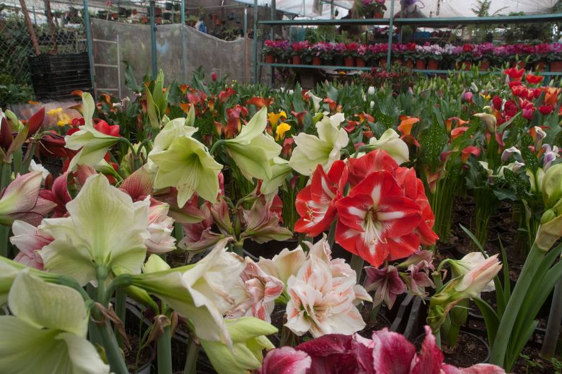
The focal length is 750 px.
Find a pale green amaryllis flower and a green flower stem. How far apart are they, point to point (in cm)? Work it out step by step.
Pale green amaryllis flower: at (199, 290), depth ≈ 84.9 cm
Green flower stem: at (514, 306), depth ≈ 131.0 cm
Gap across the image ≈ 50.8 cm
Depth gap = 131.0 - 84.9 = 46.1 cm
Straight-line distance = √(gap across the image² + depth gap²) = √(50.8² + 46.1²) = 68.6 cm
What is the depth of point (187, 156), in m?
1.208
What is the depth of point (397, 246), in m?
1.168
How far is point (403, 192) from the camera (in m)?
1.143
